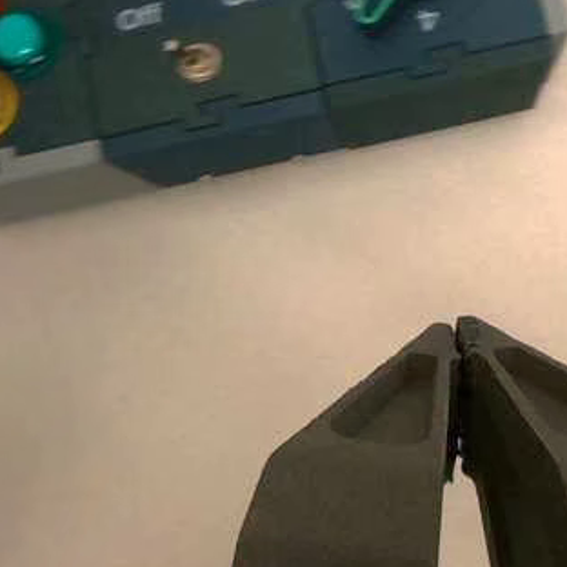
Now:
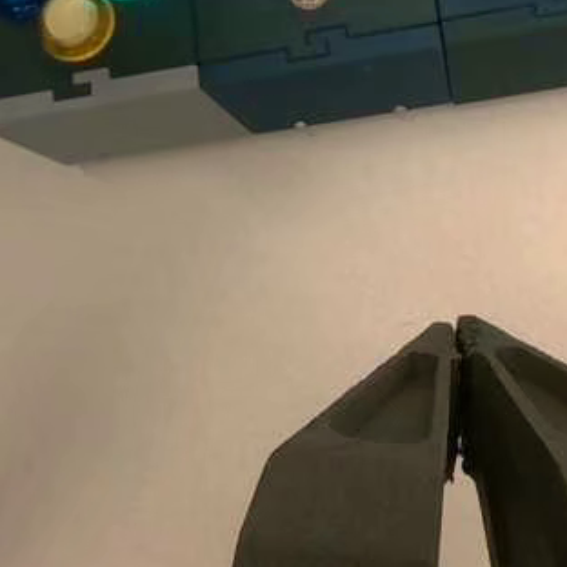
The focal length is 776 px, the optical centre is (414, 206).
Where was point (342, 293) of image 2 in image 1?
[258, 332]
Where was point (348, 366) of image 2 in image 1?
[267, 399]
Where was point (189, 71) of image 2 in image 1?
[92, 146]
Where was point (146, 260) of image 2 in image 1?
[67, 314]
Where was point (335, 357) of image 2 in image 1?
[255, 392]
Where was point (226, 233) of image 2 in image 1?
[143, 283]
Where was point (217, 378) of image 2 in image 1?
[144, 421]
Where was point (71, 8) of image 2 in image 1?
out of view
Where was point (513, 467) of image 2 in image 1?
on the gripper
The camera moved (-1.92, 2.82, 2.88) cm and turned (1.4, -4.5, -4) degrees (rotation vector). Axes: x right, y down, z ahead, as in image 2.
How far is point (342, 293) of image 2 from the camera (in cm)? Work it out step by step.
Same point in image 1: (258, 332)
Lens distortion: small
Corrected for the turn = (258, 332) rotated by (-1.4, 4.5, 4) degrees = (311, 341)
Parallax in y = 341 - 293 = 48 px
Pixels from centre = 341 - 206 = 135 px
Depth = (focal length * move down - pixels from centre * move ahead) / parallax = (776 * 2.82 - 135 * 2.88) / 48 = (2188.32 - 388.8) / 48 = 1799.52 / 48 = 37.5 cm
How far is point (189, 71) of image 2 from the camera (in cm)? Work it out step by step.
Same point in image 1: (92, 146)
Lens distortion: small
Corrected for the turn = (92, 146) rotated by (-1.4, 4.5, 4) degrees = (166, 147)
Parallax in y = 147 - 71 = 76 px
Pixels from centre = 147 - 206 = -59 px
Depth = (focal length * move down - pixels from centre * move ahead) / parallax = (776 * 2.82 - (-59) * 2.88) / 76 = (2188.32 - (-169.92)) / 76 = 2358.24 / 76 = 31.0 cm
